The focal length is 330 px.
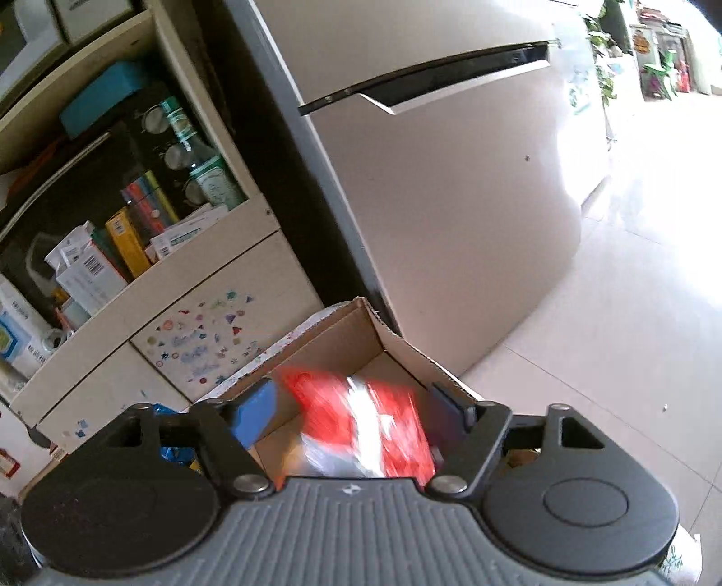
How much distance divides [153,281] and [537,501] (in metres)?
0.453

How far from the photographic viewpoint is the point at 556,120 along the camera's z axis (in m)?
0.506

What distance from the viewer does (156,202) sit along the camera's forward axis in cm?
41.1

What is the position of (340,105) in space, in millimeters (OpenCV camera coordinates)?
(-11, -220, 316)

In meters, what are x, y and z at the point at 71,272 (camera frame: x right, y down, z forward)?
(-0.355, -0.045, 0.314)

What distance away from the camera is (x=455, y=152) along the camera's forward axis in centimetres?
41.0

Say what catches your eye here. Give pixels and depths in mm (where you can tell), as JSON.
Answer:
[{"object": "box", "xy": [406, 347], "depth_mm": 307}, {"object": "red packet", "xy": [384, 424]}]

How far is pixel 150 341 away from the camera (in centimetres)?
40.8

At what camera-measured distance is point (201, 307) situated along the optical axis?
16.99 inches

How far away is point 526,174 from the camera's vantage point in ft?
1.653

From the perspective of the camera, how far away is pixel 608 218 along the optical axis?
828 millimetres

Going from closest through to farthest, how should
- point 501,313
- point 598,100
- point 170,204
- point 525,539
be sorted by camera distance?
point 525,539 → point 170,204 → point 501,313 → point 598,100

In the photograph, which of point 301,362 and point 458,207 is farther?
point 458,207

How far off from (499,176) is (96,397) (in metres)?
0.717

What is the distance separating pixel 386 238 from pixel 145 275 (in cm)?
31.9

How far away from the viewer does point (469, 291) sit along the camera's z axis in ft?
1.767

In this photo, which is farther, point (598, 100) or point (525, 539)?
point (598, 100)

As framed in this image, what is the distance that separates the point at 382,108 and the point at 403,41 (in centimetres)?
10.0
